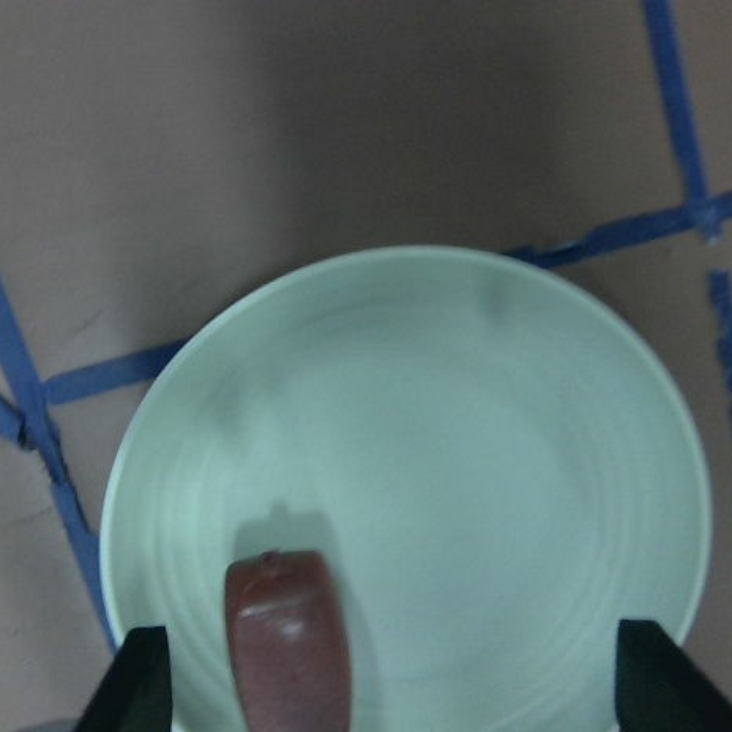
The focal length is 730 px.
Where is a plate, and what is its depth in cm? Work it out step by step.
Pixel: (433, 417)
Endpoints: (106, 501), (709, 501)
Size in pixels = 709 - 106 = 603 px
Physical size ≈ 19.3 cm
Depth = focal length × physical size / size in pixels = 730 × 19.3 / 603 = 23.4 cm
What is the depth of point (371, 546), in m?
0.256
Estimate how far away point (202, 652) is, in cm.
24.6
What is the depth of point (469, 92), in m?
0.239
